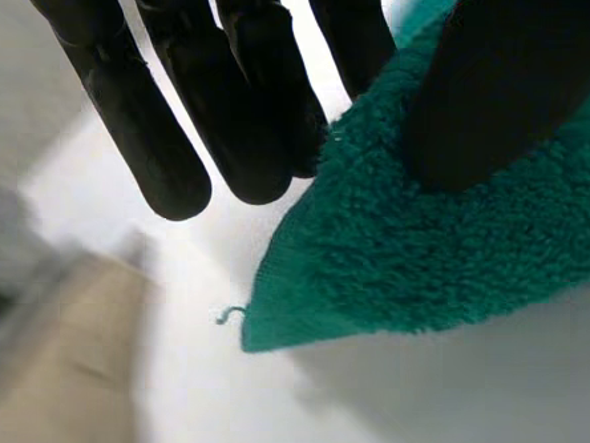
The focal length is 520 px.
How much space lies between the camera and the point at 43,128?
0.55 metres

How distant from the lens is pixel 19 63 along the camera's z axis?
0.52 meters

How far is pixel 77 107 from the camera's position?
0.52 meters

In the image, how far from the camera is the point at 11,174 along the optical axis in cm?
51.8

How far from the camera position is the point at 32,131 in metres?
0.54
